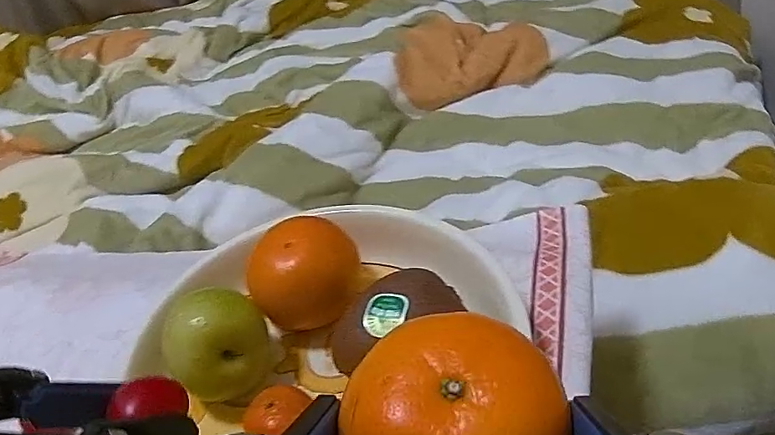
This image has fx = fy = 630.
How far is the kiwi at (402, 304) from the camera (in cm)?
28.6
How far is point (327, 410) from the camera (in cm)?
12.9
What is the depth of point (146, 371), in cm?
28.8
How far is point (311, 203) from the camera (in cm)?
68.5
